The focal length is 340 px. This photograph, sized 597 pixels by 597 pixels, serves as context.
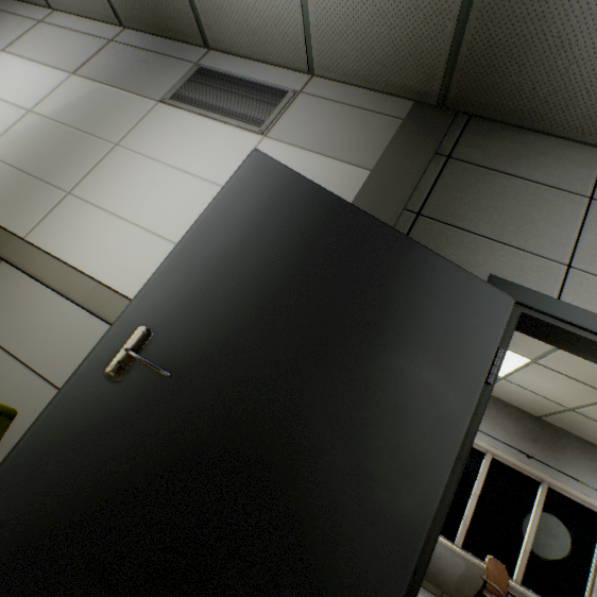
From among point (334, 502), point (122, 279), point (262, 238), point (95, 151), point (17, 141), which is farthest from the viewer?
point (17, 141)

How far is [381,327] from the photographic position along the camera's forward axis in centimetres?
146

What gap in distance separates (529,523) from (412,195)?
244 inches

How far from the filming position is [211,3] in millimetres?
2600

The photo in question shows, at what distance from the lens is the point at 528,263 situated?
5.74 feet

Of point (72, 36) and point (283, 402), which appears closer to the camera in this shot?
point (283, 402)

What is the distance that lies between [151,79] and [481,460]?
23.1 feet

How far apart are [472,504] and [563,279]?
5.43 metres

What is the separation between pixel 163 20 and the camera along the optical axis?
2.98 m

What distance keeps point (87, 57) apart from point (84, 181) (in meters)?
1.53

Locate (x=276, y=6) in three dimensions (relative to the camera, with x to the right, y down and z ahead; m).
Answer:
(-0.14, -1.95, 2.36)

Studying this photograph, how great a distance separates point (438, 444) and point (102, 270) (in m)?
2.06

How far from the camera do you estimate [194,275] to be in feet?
4.73

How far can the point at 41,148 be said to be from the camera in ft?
8.87

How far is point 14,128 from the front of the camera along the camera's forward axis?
2.86 metres

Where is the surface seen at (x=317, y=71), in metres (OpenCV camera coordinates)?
(0.14, -1.68, 2.59)

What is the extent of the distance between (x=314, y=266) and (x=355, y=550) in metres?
1.11

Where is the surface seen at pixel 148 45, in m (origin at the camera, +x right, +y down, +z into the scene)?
(-1.32, -2.23, 3.14)

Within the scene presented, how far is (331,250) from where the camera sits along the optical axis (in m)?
1.55

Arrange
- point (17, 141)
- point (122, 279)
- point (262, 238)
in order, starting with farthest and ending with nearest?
1. point (17, 141)
2. point (122, 279)
3. point (262, 238)

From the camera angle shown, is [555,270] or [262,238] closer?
[262,238]

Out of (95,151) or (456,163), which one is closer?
(456,163)

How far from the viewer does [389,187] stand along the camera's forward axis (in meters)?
2.06
